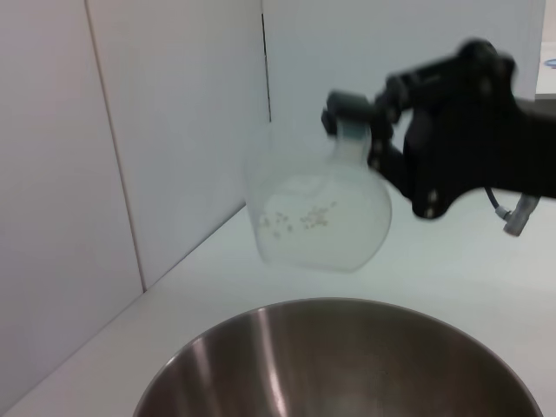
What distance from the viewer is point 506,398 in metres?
0.299

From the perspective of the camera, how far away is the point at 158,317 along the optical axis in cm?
54.2

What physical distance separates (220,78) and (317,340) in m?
0.431

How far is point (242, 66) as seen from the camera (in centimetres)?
76.0

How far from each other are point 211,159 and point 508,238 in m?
0.380

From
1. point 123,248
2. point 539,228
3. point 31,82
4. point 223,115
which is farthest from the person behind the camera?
point 223,115

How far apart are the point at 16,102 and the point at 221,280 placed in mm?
285

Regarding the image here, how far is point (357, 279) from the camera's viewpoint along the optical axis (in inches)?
22.75

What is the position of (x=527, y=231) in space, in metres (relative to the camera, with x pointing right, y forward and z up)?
(0.309, 0.647, -0.025)

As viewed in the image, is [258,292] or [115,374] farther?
[258,292]

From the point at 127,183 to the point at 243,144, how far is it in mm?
276

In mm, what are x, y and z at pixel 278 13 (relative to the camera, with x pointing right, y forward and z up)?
(9, 805, 299)

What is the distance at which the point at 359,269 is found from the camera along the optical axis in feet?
1.938

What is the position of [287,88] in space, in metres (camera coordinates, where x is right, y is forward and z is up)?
(0.024, 0.848, 0.196)

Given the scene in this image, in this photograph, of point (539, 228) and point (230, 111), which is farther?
point (230, 111)

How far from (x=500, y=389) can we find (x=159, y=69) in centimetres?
44.9

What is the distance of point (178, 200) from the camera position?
2.075 ft

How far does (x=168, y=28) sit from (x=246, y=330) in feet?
1.201

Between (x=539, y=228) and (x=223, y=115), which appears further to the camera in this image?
(x=223, y=115)

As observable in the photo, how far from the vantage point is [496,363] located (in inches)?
12.25

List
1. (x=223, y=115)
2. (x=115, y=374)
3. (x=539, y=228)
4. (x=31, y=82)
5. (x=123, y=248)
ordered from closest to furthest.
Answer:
(x=31, y=82) → (x=115, y=374) → (x=123, y=248) → (x=539, y=228) → (x=223, y=115)

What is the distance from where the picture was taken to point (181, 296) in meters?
0.575

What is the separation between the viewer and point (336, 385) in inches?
14.91
